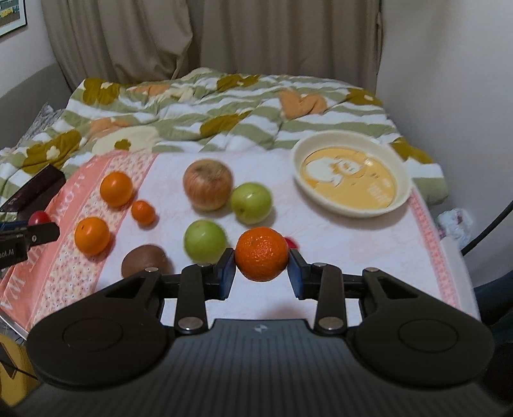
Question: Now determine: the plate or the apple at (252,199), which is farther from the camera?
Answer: The plate

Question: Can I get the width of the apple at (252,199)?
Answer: 0.053 m

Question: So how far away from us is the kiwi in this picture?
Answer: 0.242 m

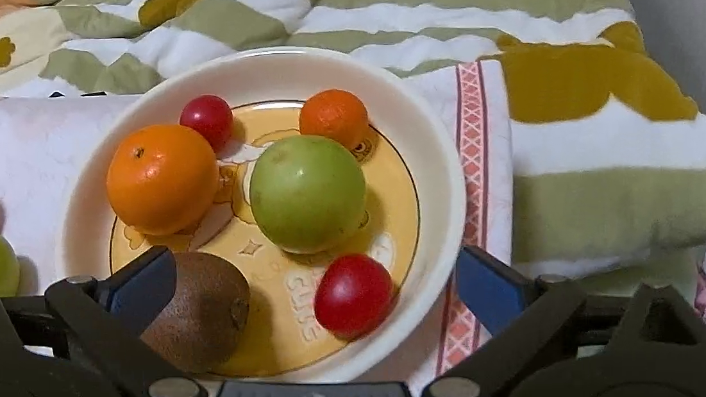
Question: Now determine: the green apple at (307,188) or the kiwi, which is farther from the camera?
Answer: The green apple

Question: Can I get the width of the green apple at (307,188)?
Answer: 0.050 m

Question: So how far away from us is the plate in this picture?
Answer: 0.219 m

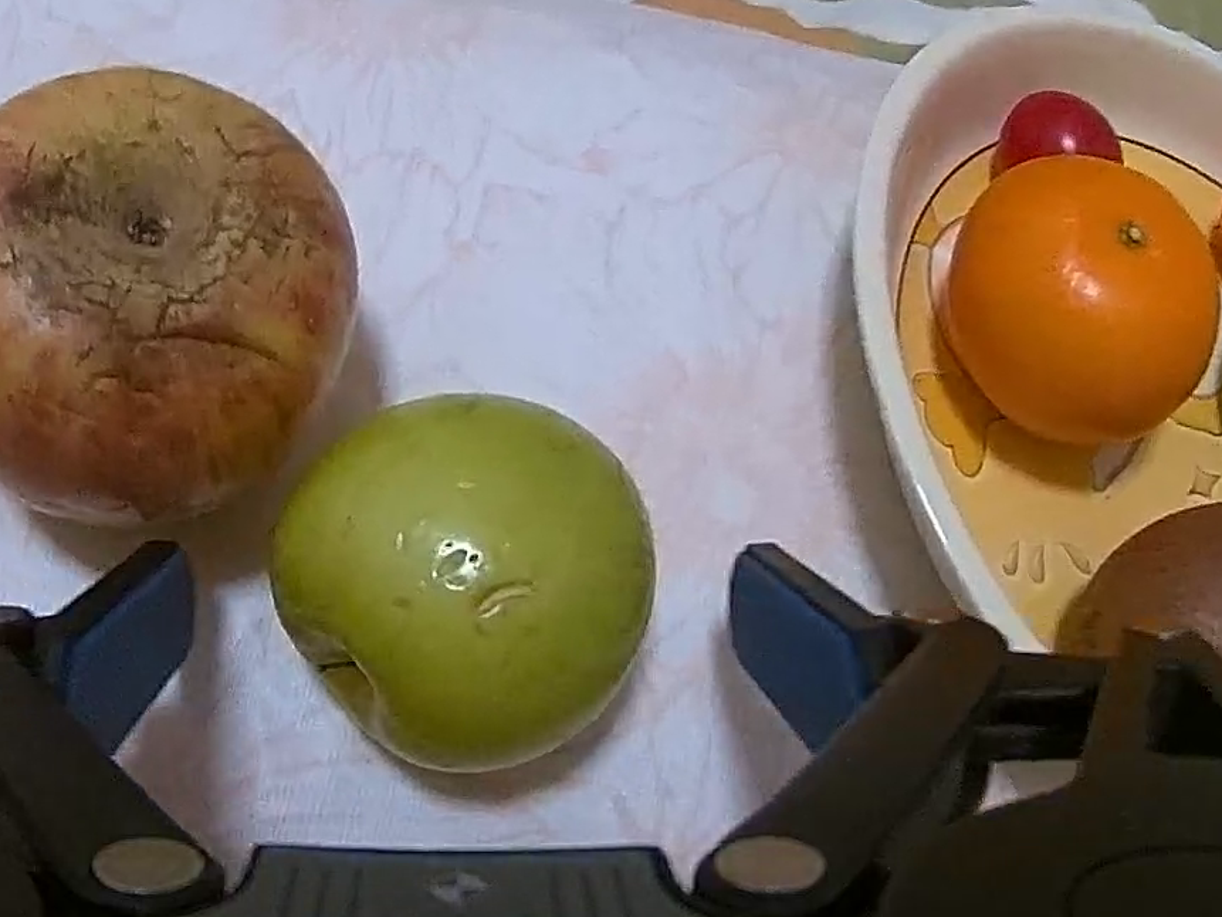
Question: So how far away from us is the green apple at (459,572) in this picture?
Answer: 0.131 m

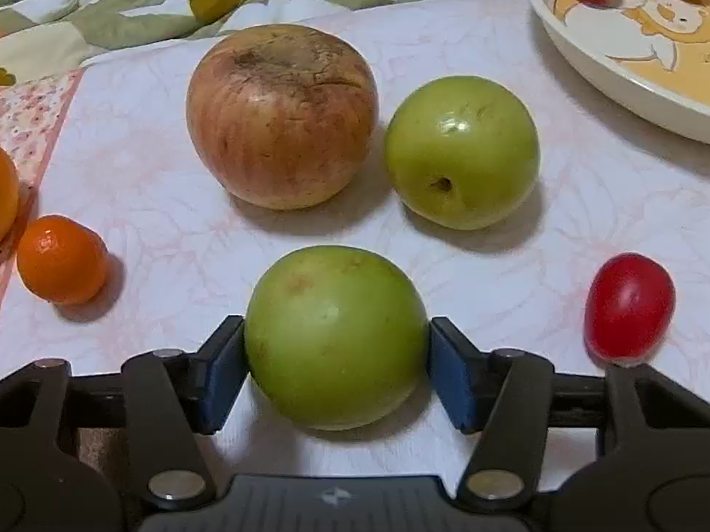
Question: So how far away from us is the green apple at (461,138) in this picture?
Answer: 0.167 m

